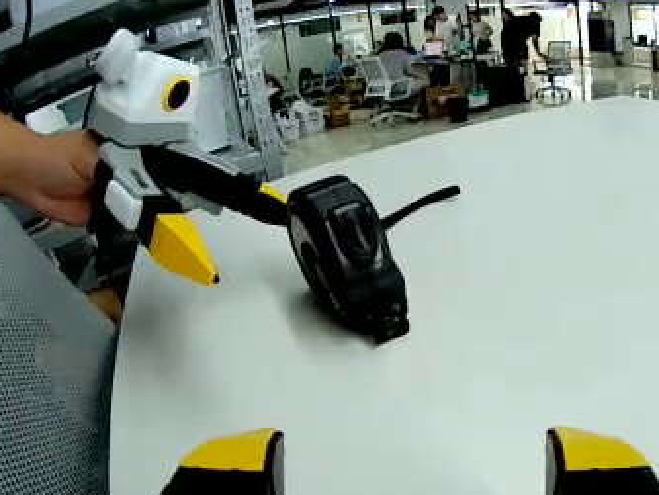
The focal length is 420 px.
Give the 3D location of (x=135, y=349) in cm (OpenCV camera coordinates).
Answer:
(-15.7, 7.9, 29.7)

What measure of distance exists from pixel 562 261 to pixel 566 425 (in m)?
0.150

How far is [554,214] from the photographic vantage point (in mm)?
333

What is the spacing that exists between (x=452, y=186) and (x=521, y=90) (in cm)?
502.3

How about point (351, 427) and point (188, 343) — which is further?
point (188, 343)

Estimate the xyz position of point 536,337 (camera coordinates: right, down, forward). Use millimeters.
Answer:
(114, 52, 207)

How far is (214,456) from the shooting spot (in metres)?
0.093

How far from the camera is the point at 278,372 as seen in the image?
0.238m

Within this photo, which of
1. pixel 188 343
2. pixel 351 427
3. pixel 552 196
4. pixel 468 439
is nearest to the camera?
pixel 468 439

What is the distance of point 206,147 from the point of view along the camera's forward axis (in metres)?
1.213

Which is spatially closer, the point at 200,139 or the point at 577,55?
the point at 200,139

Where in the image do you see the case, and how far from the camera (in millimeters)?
(349,255), 236 millimeters

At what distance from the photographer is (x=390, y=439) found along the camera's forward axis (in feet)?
0.576

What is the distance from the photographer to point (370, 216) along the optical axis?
0.800ft

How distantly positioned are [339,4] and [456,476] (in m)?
6.473

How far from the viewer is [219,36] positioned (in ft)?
4.569

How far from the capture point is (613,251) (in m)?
0.257

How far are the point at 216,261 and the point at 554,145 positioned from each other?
0.485 m
